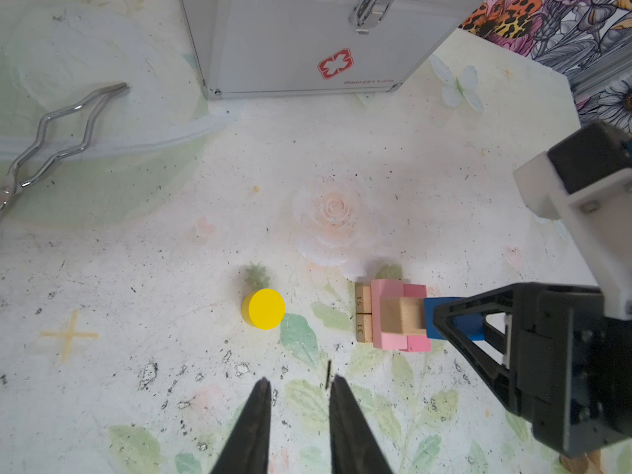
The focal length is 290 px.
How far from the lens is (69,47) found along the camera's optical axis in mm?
234

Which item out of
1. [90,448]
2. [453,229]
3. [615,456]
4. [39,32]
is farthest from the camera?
[615,456]

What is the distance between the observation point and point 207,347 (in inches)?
9.16

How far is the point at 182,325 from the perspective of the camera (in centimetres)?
22.8

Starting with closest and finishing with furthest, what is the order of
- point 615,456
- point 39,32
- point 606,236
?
point 606,236
point 39,32
point 615,456

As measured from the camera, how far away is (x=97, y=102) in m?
0.234

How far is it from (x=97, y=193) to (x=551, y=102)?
738 millimetres

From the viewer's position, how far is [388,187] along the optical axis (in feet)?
1.147

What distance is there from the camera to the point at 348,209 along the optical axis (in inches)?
12.57

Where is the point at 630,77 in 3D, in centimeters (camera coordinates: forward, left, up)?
(59.8, -62.0, 29.3)

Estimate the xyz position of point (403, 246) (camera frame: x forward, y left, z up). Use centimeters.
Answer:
(34.1, -10.0, -0.9)

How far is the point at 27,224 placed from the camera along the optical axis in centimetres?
19.9

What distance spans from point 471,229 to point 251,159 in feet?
0.981

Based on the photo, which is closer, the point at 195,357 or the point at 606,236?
the point at 606,236

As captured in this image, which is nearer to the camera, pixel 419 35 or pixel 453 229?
pixel 419 35

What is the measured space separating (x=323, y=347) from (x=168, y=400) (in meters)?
0.133

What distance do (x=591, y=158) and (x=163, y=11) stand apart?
360 mm

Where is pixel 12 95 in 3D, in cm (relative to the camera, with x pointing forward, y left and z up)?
(21.0, 23.5, 10.2)

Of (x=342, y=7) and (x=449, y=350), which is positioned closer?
(x=342, y=7)

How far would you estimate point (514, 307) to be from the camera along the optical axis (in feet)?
0.531

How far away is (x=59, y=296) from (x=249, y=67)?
0.745 feet

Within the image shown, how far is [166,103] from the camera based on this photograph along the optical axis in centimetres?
25.8

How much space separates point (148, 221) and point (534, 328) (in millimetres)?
266
